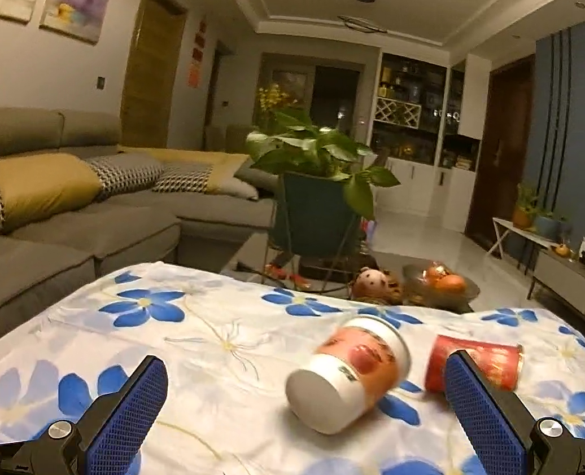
Operator: How far away from the viewer does the surface at (80, 83) sit? In m, please.
Robot: Looks like 1.83 m.
Operator: Determine whether the surface at (86, 112) is positioned at a distance of less than 0.79 m from the camera. (Y/N)
Robot: N
Operator: ok so the surface at (470, 154) and the surface at (280, 459), which one is further away from the camera in this shot
Robot: That's the surface at (470, 154).
